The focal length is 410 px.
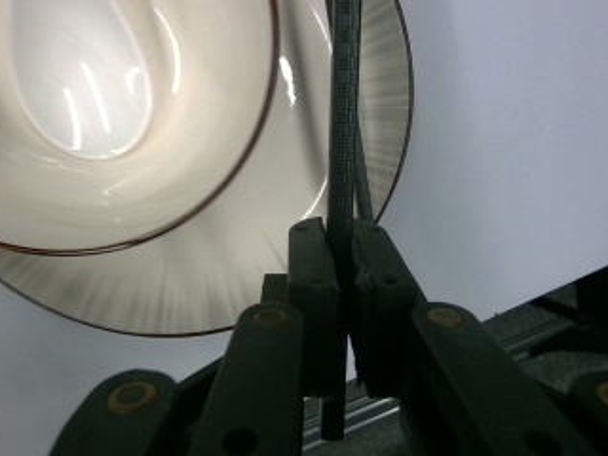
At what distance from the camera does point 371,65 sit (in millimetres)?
165

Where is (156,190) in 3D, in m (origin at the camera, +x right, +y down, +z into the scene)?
(-0.051, -0.013, 0.142)

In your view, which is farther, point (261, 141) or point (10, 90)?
point (261, 141)

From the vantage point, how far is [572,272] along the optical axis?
24.1 centimetres

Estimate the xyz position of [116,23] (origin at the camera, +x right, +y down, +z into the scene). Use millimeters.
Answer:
(-60, -65, 129)

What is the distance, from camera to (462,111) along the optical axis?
202mm

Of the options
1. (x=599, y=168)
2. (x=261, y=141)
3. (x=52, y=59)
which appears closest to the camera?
(x=52, y=59)

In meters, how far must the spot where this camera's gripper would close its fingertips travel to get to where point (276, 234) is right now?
0.077

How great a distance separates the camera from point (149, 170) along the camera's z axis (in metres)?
0.150

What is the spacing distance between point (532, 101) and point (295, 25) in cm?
12.9

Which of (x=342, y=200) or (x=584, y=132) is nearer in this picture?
(x=342, y=200)

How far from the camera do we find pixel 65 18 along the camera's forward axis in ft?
0.413

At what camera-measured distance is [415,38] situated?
18.8 centimetres

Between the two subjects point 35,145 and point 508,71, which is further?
point 508,71

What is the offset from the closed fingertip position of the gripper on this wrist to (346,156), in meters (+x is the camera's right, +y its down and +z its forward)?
(0.002, -0.024, -0.024)

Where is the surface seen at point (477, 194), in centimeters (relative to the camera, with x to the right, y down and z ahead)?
(9.0, -1.7, 21.6)

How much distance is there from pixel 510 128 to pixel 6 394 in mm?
277

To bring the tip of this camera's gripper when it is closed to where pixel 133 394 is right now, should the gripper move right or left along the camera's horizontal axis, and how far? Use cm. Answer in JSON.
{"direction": "left", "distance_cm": 3.0}

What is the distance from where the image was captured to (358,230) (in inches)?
3.89

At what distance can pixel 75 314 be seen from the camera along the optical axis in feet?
0.519

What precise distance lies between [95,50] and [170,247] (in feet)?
0.272

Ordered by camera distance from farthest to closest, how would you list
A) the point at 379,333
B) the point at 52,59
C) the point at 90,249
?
the point at 52,59
the point at 90,249
the point at 379,333

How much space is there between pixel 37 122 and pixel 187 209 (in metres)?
0.073

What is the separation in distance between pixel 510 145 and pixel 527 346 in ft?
3.727

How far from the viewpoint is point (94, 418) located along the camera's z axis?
0.052 meters

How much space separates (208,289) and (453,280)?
5.18 inches

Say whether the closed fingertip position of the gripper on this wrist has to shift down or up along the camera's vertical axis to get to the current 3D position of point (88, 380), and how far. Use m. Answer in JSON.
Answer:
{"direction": "down", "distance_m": 0.066}
